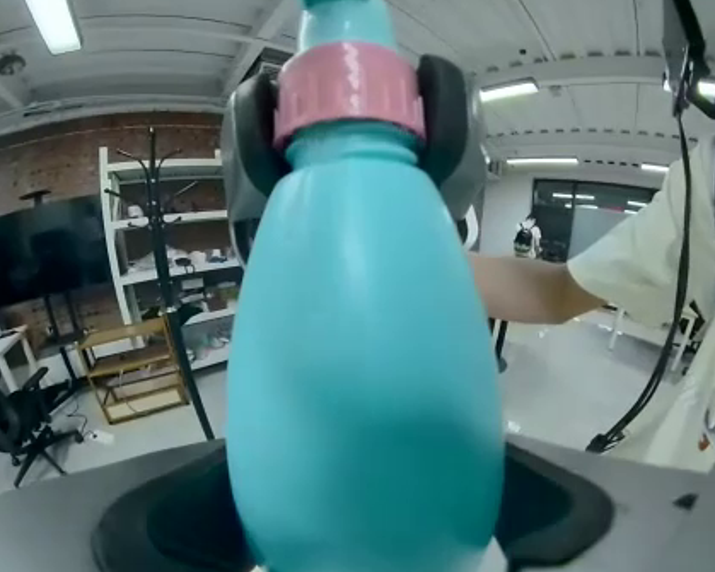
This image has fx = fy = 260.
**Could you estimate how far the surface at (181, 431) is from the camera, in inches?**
Its depth is about 57.1 inches.

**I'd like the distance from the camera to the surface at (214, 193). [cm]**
Close to 241.7 centimeters.

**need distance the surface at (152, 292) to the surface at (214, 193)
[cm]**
Looks like 115.4 centimeters.

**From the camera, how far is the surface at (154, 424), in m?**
It's roughly 1.465 meters from the lens.

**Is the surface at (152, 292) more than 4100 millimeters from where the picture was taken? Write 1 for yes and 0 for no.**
0

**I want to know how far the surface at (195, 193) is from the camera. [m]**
Around 2.304 meters.

